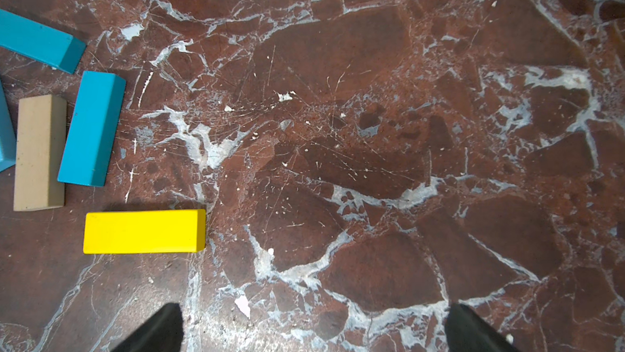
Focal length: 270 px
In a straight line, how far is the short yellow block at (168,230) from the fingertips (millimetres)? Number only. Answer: 162
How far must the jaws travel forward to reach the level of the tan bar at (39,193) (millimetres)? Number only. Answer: 123
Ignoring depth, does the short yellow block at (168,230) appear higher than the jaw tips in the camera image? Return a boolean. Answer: True
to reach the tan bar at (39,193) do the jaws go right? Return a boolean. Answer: False
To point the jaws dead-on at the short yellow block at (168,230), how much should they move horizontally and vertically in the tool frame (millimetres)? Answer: left: 114 and down: 54
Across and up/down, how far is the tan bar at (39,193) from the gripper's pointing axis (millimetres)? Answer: left: 227 and down: 37
